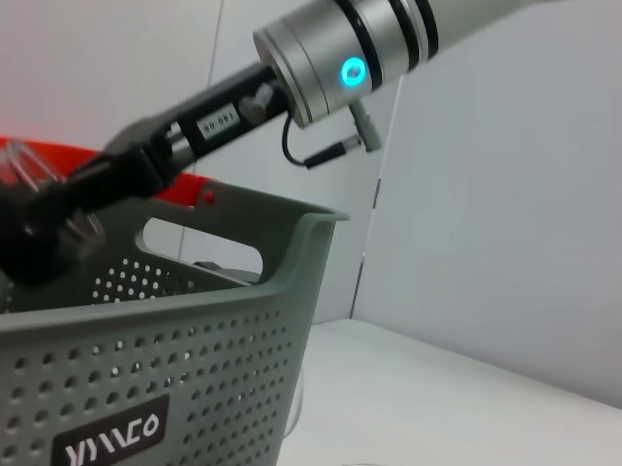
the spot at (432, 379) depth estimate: 0.78 metres
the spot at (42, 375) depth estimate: 0.23 metres
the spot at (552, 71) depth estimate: 0.86 metres
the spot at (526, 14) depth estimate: 0.88 metres
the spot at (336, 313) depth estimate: 0.96 metres
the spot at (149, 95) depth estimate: 0.58 metres
